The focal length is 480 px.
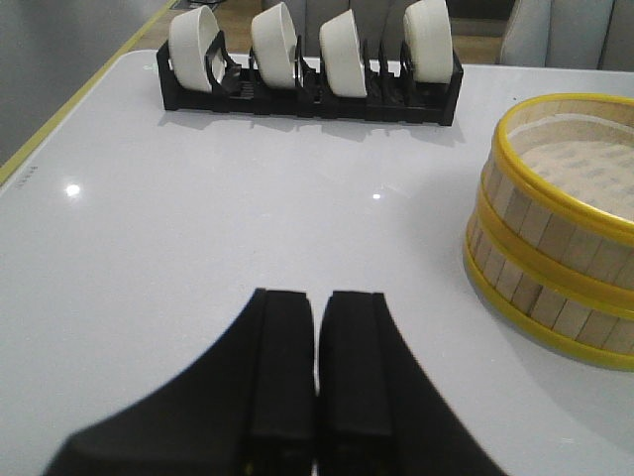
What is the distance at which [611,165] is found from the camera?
437mm

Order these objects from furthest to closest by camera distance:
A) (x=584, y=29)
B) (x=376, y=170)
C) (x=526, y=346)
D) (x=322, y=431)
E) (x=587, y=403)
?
(x=584, y=29) → (x=376, y=170) → (x=526, y=346) → (x=587, y=403) → (x=322, y=431)

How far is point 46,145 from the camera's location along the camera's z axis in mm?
591

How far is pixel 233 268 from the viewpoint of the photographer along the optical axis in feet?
1.457

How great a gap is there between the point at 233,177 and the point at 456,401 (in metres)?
0.335

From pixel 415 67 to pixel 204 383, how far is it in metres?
0.628

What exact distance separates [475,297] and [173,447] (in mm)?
401

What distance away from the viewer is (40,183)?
1.745 feet

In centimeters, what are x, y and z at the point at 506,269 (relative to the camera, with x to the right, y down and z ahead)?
(15.3, 4.3, 39.6)

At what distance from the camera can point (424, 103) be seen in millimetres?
675

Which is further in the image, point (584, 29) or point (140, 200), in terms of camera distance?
point (584, 29)

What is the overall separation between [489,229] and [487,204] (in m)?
0.021

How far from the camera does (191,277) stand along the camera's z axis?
17.07 inches

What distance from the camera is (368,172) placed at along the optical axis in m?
0.580

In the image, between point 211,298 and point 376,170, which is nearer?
point 211,298

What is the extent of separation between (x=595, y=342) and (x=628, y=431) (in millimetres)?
63

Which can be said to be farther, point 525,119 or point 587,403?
point 525,119

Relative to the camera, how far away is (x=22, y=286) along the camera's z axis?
41.9cm

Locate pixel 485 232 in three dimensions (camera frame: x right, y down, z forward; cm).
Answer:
(14.3, 1.4, 41.6)

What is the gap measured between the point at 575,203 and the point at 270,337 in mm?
295

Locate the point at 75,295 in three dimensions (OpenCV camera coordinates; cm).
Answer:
(-20.4, 6.7, 41.3)

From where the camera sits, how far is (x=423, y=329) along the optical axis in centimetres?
40.1

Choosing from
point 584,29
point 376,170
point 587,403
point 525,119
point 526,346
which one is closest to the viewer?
point 587,403
